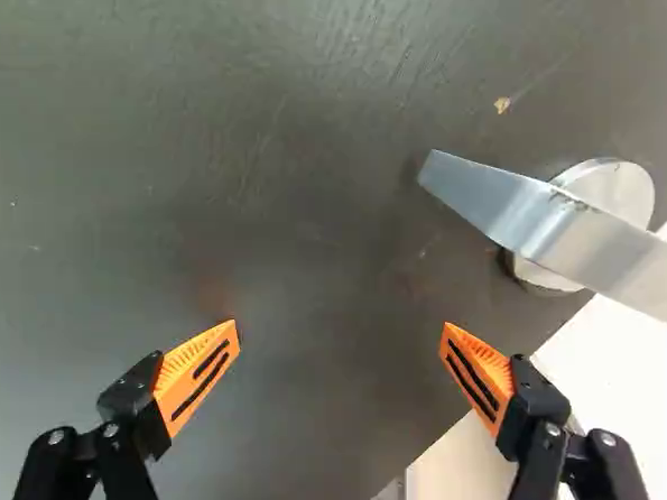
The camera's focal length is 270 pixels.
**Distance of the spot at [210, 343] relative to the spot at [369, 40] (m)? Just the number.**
0.164

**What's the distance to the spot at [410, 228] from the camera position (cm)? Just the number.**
14.7

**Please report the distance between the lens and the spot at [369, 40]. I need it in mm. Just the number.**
114

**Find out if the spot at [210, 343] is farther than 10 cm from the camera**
yes

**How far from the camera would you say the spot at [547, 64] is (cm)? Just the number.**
12.4

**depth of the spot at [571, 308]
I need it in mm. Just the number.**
182

